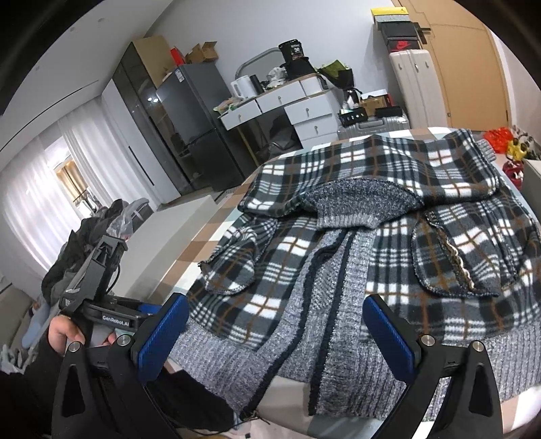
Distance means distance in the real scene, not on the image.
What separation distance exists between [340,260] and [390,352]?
166mm

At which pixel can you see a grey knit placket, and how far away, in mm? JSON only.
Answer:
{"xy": [324, 287], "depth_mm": 215}

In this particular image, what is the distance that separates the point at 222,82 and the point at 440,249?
236.6cm

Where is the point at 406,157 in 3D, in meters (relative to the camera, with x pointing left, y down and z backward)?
(-0.201, -0.118, -0.262)

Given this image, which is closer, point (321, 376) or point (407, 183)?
point (321, 376)

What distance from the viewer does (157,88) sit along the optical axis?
5.185 feet

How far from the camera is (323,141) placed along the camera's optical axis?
1.455 metres

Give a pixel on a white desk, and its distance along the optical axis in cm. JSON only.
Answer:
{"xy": [287, 105], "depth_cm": 136.4}

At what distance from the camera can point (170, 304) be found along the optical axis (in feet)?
0.291

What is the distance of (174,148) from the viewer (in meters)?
2.203

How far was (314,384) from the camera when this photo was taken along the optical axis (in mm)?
138

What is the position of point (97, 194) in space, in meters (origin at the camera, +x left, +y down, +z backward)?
(2.547, -0.567, -2.143)

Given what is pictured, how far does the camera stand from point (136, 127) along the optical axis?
208.5cm

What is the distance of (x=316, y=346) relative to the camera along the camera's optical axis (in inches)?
6.59

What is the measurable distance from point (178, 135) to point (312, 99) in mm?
1604

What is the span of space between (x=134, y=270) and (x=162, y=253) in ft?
0.309

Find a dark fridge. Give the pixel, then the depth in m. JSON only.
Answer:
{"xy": [195, 125], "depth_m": 1.757}

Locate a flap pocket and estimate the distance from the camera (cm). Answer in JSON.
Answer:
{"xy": [453, 257], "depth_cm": 15.8}

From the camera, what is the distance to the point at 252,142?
1927 millimetres

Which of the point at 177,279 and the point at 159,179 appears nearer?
the point at 177,279

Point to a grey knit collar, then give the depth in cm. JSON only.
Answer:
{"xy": [351, 203], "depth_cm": 26.6}

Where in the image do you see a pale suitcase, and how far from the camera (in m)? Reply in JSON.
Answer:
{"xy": [419, 84], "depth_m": 0.816}

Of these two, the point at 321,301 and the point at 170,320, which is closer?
the point at 170,320
